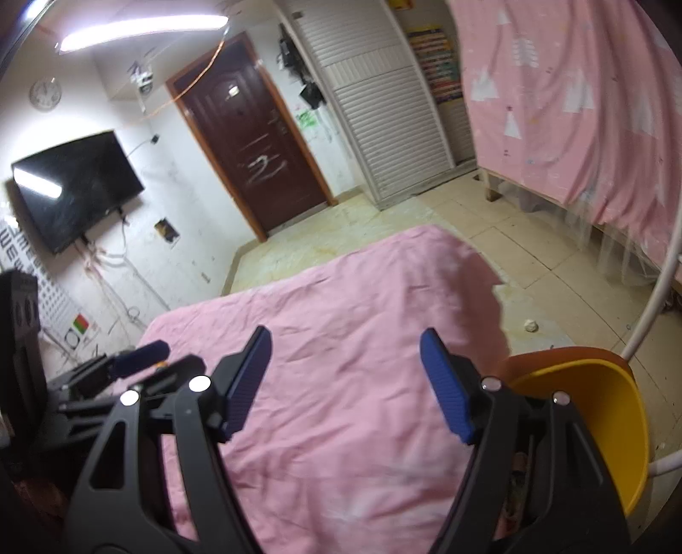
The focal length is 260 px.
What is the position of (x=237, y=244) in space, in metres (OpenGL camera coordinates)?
(-1.176, 0.256, -2.666)

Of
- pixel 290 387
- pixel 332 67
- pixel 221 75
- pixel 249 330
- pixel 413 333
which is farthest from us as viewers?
pixel 221 75

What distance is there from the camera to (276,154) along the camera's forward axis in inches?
90.45

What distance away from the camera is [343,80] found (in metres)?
1.509

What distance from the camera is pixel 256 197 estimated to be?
8.158 ft

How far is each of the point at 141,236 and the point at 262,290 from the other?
5.117 ft

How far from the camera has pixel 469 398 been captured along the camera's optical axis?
0.068m

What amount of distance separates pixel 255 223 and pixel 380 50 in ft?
6.574

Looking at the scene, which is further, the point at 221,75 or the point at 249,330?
the point at 221,75

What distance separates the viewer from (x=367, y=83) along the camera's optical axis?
5.062ft

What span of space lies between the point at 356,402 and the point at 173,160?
2.725 m

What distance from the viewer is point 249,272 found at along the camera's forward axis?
2287 mm

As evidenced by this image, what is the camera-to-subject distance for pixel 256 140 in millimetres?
2194

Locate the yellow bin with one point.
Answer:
(605, 410)

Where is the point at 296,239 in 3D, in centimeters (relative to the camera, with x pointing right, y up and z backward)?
(-46.0, 27.0, -238.5)

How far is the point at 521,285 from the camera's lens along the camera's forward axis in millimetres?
1003

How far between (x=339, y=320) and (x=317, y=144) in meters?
2.402

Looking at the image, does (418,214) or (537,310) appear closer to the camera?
(537,310)
